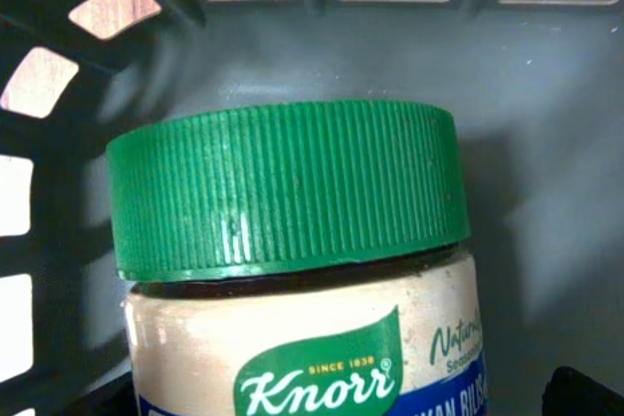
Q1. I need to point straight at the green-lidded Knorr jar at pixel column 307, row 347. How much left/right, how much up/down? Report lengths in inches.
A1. left by 0.2; up by 1.2

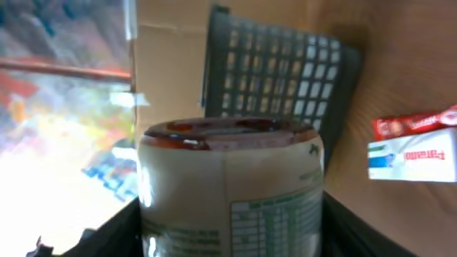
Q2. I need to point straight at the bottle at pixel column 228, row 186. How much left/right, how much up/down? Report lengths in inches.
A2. right by 0.0; up by 1.2

